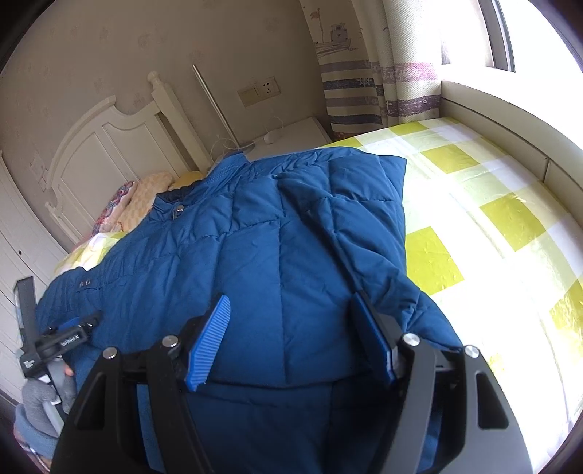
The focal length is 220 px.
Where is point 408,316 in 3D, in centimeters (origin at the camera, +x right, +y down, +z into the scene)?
(5.7, 3.7, 9.3)

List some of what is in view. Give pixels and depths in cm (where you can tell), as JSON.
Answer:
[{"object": "yellow-and-white checked sheet", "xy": [492, 219]}, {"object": "bright window ledge", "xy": [510, 120]}, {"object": "jacket", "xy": [164, 263], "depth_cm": 19.6}]

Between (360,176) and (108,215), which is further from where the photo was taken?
(108,215)

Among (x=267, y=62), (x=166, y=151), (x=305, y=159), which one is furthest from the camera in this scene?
(x=166, y=151)

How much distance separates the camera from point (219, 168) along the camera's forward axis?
0.949ft

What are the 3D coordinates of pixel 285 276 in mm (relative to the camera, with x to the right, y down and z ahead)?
(-3, 23, 137)

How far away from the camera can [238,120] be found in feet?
2.91

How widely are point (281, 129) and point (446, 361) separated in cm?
99.3

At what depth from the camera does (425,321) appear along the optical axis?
8.9 centimetres

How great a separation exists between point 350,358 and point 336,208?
92 mm

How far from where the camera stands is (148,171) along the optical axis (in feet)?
3.17

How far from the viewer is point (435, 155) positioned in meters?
0.21

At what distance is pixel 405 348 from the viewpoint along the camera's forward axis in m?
0.07

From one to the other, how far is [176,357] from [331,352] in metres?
0.07

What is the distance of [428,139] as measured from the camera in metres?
0.24

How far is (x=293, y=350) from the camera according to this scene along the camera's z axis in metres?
0.11

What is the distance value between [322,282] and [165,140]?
1081 millimetres

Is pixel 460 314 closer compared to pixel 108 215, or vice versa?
pixel 460 314
